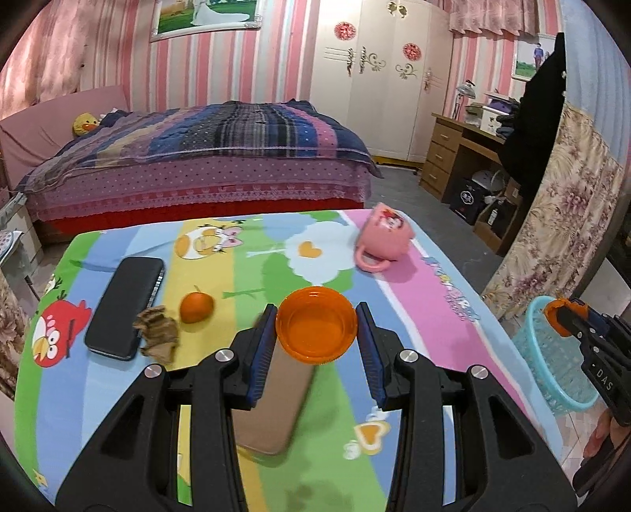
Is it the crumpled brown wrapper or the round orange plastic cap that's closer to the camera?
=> the round orange plastic cap
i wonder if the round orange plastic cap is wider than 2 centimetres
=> yes
